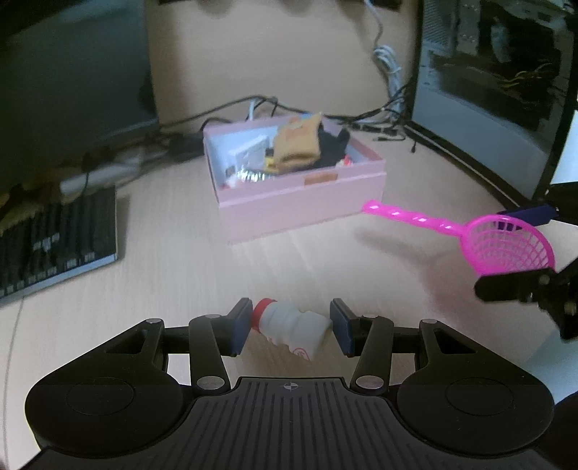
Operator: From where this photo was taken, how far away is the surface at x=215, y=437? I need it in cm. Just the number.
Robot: 4.2
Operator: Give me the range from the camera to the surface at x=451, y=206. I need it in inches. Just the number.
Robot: 13.4
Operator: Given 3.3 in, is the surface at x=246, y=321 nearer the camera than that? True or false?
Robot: False
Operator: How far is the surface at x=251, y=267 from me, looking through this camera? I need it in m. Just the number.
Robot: 0.262
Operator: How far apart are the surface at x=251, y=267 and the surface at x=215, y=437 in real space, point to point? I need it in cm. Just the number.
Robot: 22.2
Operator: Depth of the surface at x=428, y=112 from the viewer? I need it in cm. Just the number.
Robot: 45.4
